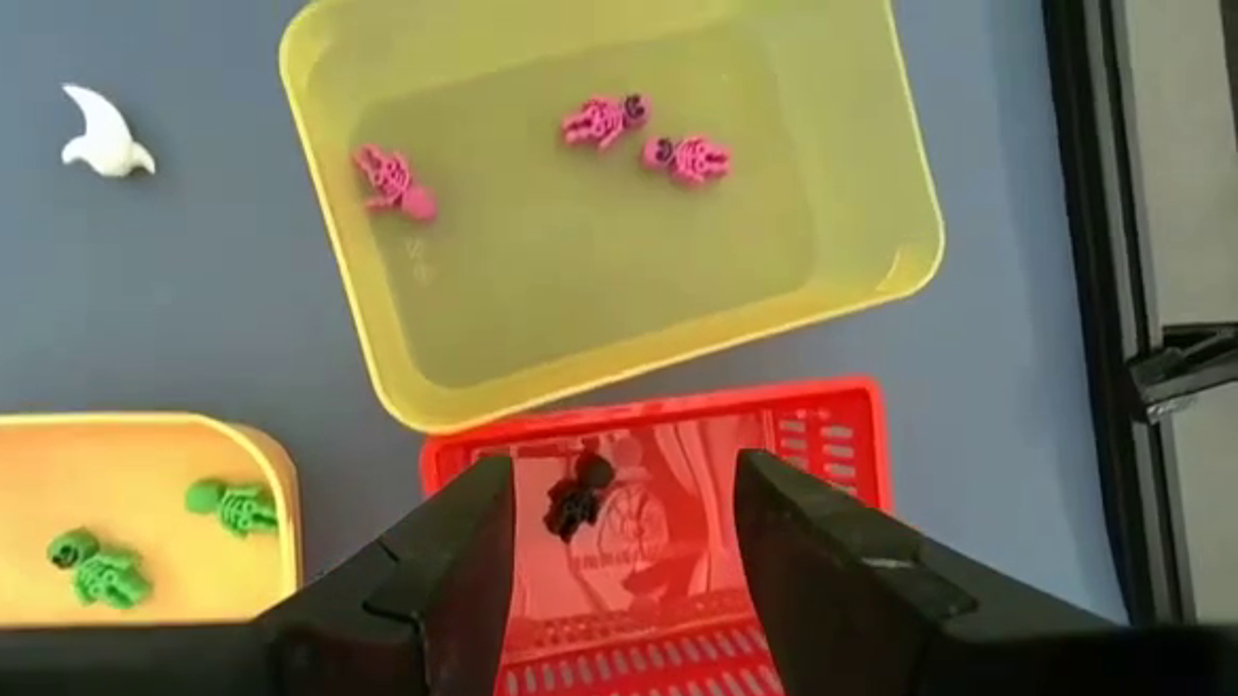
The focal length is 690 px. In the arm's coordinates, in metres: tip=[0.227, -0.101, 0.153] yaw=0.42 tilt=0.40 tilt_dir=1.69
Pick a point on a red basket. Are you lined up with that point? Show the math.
Red basket: at (638, 675)
Going straight down, the gripper lands at: (540, 440)
Offset right in the image: about 0.038 m
Offset up in the image: about -0.088 m
Image right, in the arm's axes = (cos(yaw), sin(yaw)) = (cos(0.42), sin(0.42)) = (0.913, 0.408)
Image up, in the arm's axes = (-sin(yaw), cos(yaw)) = (-0.408, 0.913)
Move = offset right * image right + offset up * image up = 0.038 * (0.913, 0.408) + (-0.088) * (-0.408, 0.913) = (0.071, -0.065) m
New position = tip + move = (0.227, -0.101) + (0.071, -0.065) = (0.298, -0.166) m
Length of the move = sqrt(0.071^2 + (-0.065)^2) = 0.096 m
Lined up (within 0.02 m)? 0.096 >= 0.02, so no
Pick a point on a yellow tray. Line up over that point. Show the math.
Yellow tray: at (587, 273)
Going straight down, the gripper lands at: (540, 440)
Offset right in the image: about 0.021 m
Offset up in the image: about 0.063 m
Image right, in the arm's axes = (cos(yaw), sin(yaw)) = (cos(0.42), sin(0.42)) = (0.913, 0.408)
Image up, in the arm's axes = (-sin(yaw), cos(yaw)) = (-0.408, 0.913)
Move = offset right * image right + offset up * image up = 0.021 * (0.913, 0.408) + 0.063 * (-0.408, 0.913) = (-0.007, 0.066) m
New position = tip + move = (0.227, -0.101) + (-0.007, 0.066) = (0.220, -0.035) m
Length of the move = sqrt((-0.007)^2 + 0.066^2) = 0.066 m
Lined up to begin with (within 0.02 m)? 0.066 >= 0.02, so no
